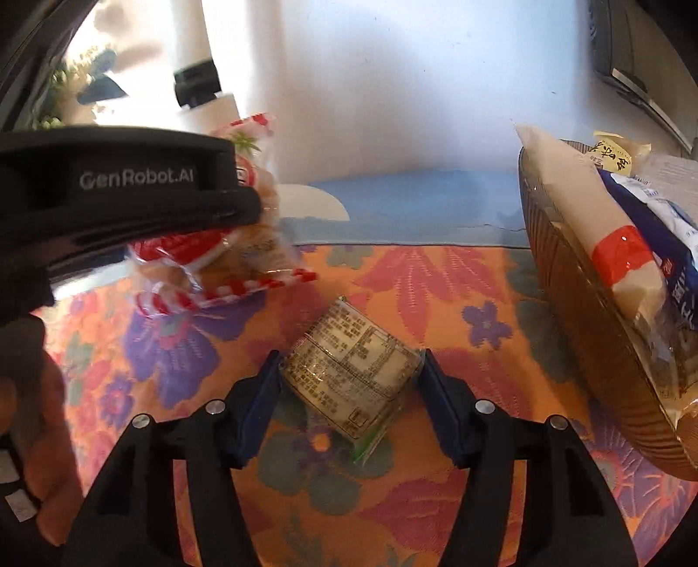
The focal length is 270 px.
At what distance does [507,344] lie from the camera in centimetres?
12.4

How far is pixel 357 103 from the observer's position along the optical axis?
206 millimetres

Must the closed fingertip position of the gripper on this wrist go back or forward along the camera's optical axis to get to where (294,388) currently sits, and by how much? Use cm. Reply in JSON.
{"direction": "back", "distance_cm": 2.3}

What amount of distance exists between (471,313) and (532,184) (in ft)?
0.251

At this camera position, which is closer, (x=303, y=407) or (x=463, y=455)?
(x=463, y=455)

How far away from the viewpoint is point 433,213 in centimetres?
21.1

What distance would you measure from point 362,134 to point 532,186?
18.3 cm

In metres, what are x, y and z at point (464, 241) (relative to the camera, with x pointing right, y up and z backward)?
(0.079, 0.031, -0.170)

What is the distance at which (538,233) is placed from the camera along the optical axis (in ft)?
0.299

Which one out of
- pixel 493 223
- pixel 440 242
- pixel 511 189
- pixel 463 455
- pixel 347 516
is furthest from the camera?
pixel 511 189

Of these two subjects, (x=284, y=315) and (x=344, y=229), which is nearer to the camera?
(x=284, y=315)

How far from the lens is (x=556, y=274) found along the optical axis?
0.079 meters

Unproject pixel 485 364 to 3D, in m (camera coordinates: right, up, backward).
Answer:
(0.069, -0.039, -0.119)

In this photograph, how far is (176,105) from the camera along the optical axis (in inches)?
6.78

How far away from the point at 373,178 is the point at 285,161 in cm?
9.3

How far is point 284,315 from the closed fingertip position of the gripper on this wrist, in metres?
0.042

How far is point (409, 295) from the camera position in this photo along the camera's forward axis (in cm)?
14.5

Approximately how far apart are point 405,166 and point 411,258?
0.152 metres

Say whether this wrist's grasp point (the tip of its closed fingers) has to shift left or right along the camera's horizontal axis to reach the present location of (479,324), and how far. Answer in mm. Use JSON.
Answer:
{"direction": "right", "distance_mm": 70}

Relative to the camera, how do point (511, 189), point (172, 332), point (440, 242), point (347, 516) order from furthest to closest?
point (511, 189) → point (440, 242) → point (172, 332) → point (347, 516)

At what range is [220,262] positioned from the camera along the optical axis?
0.388 feet

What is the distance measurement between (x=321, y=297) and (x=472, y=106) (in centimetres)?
24.5

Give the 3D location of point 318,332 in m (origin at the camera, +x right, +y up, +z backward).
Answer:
(-0.013, -0.019, -0.114)

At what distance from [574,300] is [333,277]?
117mm

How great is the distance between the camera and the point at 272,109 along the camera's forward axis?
0.200 m

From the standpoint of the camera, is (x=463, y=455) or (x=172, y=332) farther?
(x=172, y=332)

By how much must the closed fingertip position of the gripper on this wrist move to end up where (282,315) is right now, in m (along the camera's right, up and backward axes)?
(-0.035, 0.022, -0.006)
